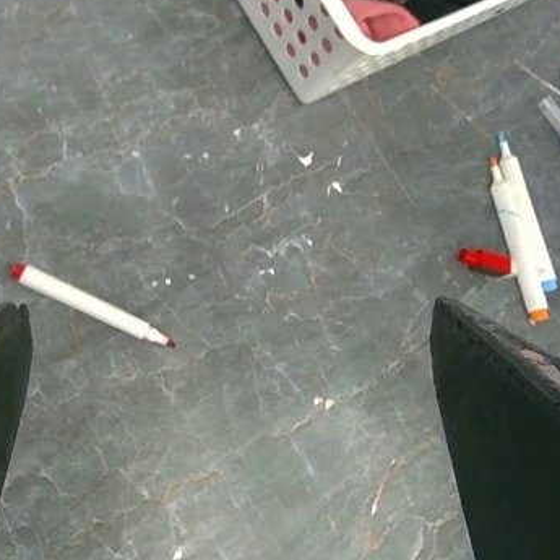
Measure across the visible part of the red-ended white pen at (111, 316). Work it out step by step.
True size: about 8.8 cm
Edge pixels: (12, 268), (174, 346)
Size in pixels = sqrt((174 - 12)^2 + (346 - 268)^2) = 180 px
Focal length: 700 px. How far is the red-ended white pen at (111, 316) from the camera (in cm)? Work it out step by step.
Depth = focal length * true size / size in pixels = 700 * 8.8 / 180 = 34.2 cm
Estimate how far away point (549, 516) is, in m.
0.090
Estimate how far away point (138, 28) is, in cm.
40.6
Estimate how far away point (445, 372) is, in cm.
13.3
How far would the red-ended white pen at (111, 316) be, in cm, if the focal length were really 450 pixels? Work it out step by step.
Depth = focal length * true size / size in pixels = 450 * 8.8 / 180 = 22.0 cm
